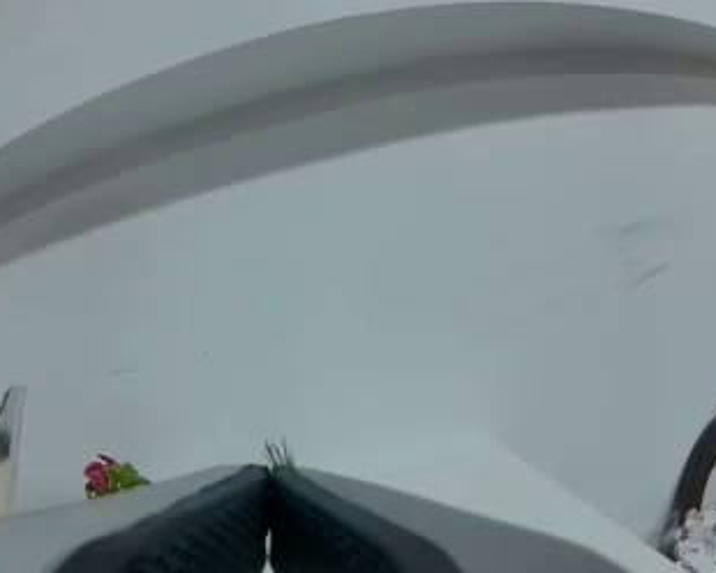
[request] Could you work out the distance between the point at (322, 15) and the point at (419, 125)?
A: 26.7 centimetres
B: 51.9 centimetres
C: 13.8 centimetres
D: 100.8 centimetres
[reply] A: 26.7 centimetres
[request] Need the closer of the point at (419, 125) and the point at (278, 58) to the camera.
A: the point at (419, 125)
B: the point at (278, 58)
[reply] B: the point at (278, 58)
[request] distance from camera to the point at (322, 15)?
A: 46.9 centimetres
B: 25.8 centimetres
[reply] A: 46.9 centimetres
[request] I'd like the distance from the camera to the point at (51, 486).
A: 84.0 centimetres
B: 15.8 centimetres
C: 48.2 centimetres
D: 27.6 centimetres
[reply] C: 48.2 centimetres
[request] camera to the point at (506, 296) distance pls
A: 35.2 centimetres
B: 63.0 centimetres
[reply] B: 63.0 centimetres
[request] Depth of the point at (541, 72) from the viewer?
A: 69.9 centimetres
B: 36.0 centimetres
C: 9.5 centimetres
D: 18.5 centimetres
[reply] A: 69.9 centimetres
